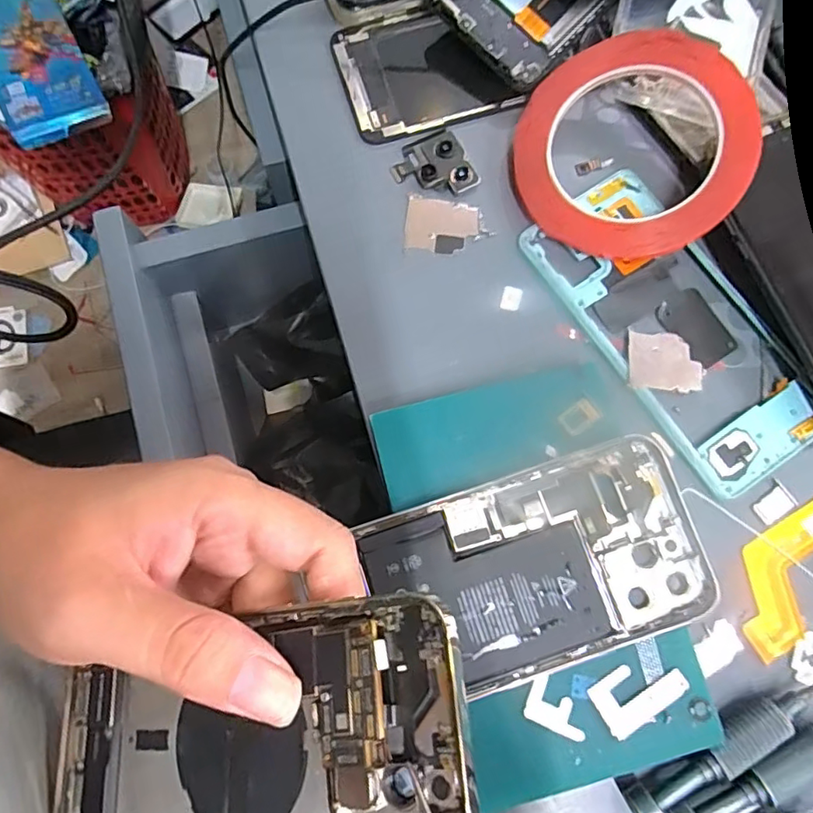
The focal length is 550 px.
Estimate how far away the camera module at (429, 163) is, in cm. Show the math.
Opposite edges: (391, 171), (475, 171)
Actual span ≈ 4.4 cm
Apparent span = 475 − 391 = 84 px
Depth = focal length × actual span ÷ apparent span = 550 × 4.4 ÷ 84 = 28.8 cm
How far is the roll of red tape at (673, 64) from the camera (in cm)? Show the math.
Opposite edges: (511, 144), (763, 144)
Actual span ≈ 12.3 cm
Apparent span = 763 − 511 = 252 px
Depth = focal length × actual span ÷ apparent span = 550 × 12.3 ÷ 252 = 26.8 cm
